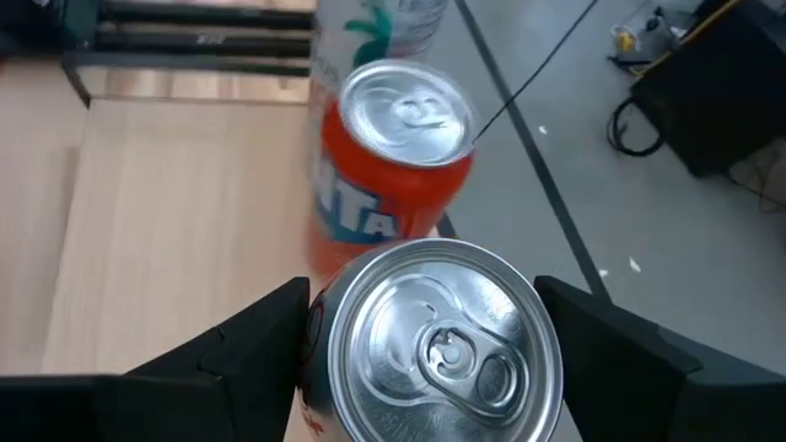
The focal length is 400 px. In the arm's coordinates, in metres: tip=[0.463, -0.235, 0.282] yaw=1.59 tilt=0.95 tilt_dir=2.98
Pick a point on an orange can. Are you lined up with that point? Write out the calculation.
Orange can: pixel (393, 172)
Spot straight below the gripper: (429, 291)
Error right in the image ≈ -0.006 m
Error up in the image ≈ 0.054 m
Image right, in the arm's axes = (cos(yaw), sin(yaw)) = (cos(1.59), sin(1.59)) = (-0.019, 1.000)
Image up, in the arm's axes = (-sin(yaw), cos(yaw)) = (-1.000, -0.019)
Move = error right × image right + error up × image up = -0.006 × (-0.019, 1.000) + 0.054 × (-1.000, -0.019) = (-0.054, -0.007) m
Goal = tip + move = (0.463, -0.235) + (-0.054, -0.007) = (0.409, -0.242) m
Length of the move = √((-0.054)² + (-0.007)²) = 0.054 m
Lined up (within 0.02 m)? 0.054 ≥ 0.02, so no
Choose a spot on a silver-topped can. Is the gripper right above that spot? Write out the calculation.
Silver-topped can: pixel (429, 344)
Spot straight below the gripper: (429, 291)
Error right in the image ≈ -0.006 m
Error up in the image ≈ -0.019 m
Image right, in the arm's axes = (cos(yaw), sin(yaw)) = (cos(1.59), sin(1.59)) = (-0.019, 1.000)
Image up, in the arm's axes = (-sin(yaw), cos(yaw)) = (-1.000, -0.019)
Move = error right × image right + error up × image up = -0.006 × (-0.019, 1.000) + (-0.019) × (-1.000, -0.019) = (0.019, -0.006) m
Goal = tip + move = (0.463, -0.235) + (0.019, -0.006) = (0.482, -0.241) m
Length of the move = √(0.019² + (-0.006)²) = 0.01992 m
Lined up (within 0.02 m)? 0.01992 < 0.02, so yes
